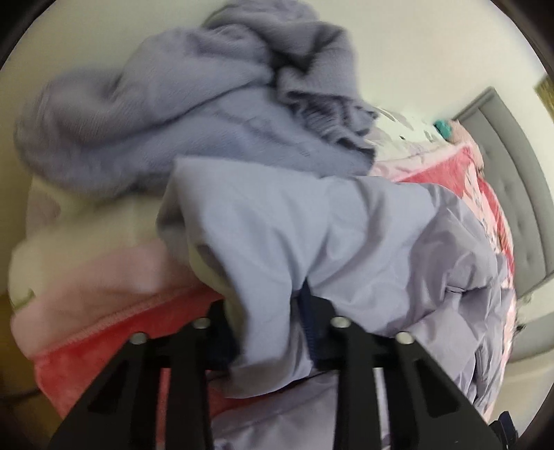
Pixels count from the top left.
Query: Along the viewing direction, how far away is the spot at 358,303 (millimetres)? Roughly is fine.
Result: 124 mm
Query: Between the spot at 369,307 and the spot at 358,303, how far is it (millimetres)? Roughly is fine.
Result: 11 mm
Query: Compute the depth of the spot at 170,107 in camera coordinates. Measure in millimetres. Roughly is fine.
Result: 121 mm
Query: am i right that the spot at 369,307 is further from camera than the spot at 303,121
Result: No
Query: Nearer to camera: the spot at 262,210, or the spot at 127,252?
Result: The spot at 262,210
Query: In this picture, how far from the camera is the spot at 126,84 (millimetres)? Roughly is fine.
Result: 91 mm
Query: Based on this photo, what's the distance between the spot at 126,84 and the spot at 303,121 (millimetres)? Roughly is fine.
Result: 154 mm
